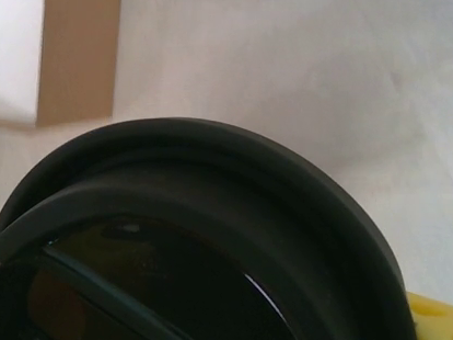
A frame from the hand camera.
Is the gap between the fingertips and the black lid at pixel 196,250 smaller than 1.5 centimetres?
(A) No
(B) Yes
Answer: A
